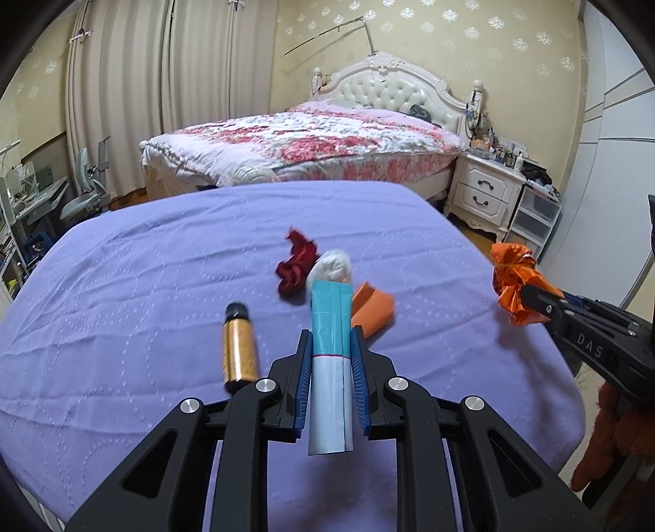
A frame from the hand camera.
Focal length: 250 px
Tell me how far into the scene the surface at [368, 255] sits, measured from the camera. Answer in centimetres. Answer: 27.6 centimetres
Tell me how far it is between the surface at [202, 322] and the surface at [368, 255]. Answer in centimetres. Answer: 18.4 centimetres
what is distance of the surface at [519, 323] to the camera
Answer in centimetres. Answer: 16.7 centimetres
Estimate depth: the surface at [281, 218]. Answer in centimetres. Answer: 33.1 centimetres
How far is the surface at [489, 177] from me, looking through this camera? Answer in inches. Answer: 55.0 inches
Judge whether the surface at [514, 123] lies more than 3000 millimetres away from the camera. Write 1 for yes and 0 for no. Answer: 0
